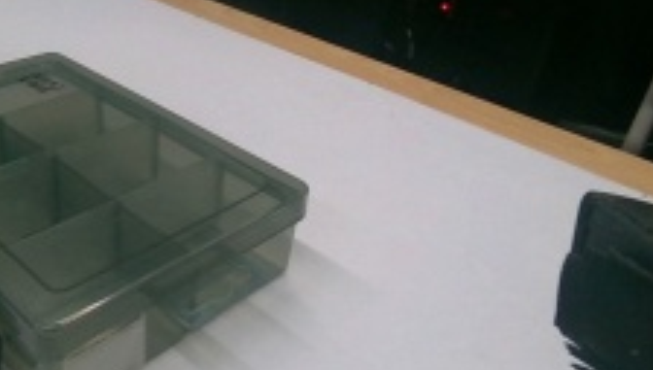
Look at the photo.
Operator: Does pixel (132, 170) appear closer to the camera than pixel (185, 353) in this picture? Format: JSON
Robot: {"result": false}
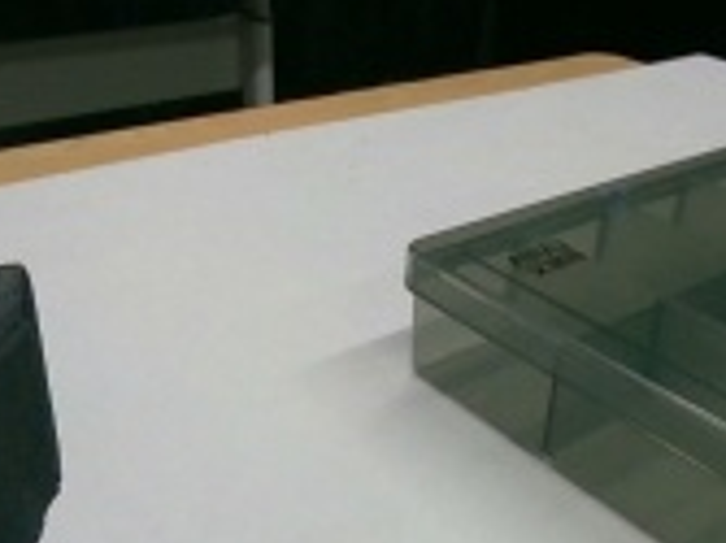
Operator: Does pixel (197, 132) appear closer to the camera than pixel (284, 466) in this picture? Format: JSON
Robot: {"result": false}
